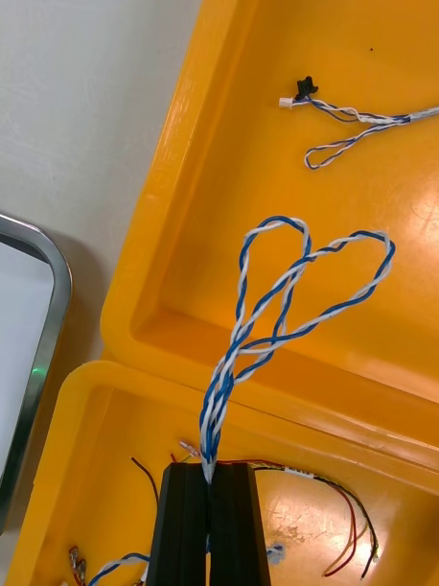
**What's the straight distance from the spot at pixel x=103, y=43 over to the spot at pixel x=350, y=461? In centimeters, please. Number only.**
29.8

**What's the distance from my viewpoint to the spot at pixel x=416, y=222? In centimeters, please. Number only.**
25.7

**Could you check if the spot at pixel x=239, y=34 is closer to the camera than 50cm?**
Yes.

